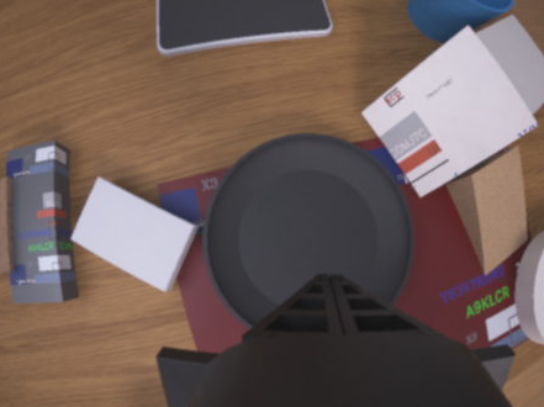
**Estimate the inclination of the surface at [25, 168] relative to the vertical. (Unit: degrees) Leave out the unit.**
90

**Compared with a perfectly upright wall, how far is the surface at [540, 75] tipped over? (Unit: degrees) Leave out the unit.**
90

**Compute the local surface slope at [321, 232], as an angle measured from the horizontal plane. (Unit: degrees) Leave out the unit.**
0

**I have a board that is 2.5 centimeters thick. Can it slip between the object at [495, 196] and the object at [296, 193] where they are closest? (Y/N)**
Y

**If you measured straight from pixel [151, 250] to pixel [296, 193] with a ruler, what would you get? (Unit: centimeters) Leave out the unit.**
10.4

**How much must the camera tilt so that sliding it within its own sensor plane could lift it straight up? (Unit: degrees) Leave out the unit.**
81

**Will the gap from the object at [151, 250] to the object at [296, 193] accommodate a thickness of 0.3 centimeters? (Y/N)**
Y

